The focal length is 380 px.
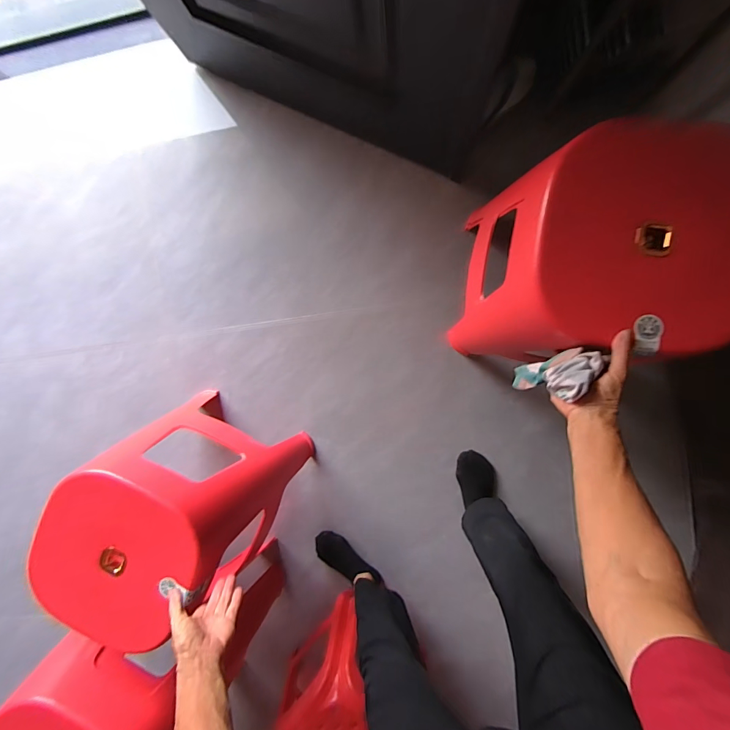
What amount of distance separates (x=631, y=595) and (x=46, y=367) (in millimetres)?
1406

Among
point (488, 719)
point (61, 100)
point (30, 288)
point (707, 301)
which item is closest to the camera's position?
point (707, 301)

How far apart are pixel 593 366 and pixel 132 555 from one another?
2.798ft

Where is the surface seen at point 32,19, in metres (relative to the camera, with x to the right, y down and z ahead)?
(-0.963, -0.999, 1.100)

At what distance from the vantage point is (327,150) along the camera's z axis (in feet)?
3.13

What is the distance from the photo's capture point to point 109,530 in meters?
0.70

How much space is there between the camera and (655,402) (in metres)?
0.98

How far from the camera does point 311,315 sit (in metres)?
1.01

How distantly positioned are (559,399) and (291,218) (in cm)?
79.3

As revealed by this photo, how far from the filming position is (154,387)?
3.516 ft

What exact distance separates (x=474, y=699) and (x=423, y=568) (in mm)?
310

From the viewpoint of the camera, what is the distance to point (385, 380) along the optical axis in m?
1.03

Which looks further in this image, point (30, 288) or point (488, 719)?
point (30, 288)

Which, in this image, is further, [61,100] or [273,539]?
[61,100]

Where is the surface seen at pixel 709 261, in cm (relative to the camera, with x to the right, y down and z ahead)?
(41.1, -12.3, 45.4)

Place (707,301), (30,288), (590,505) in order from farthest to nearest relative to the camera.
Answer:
(30,288) > (707,301) > (590,505)

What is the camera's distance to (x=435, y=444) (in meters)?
1.01

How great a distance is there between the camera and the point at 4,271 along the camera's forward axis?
113.2 cm

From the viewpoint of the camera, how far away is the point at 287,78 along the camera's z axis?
883mm

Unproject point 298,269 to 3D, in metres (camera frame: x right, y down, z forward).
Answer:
(-0.175, -0.251, 1.003)

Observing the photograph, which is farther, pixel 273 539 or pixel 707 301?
pixel 273 539

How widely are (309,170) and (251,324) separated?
16.70 inches

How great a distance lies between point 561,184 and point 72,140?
1.53 m
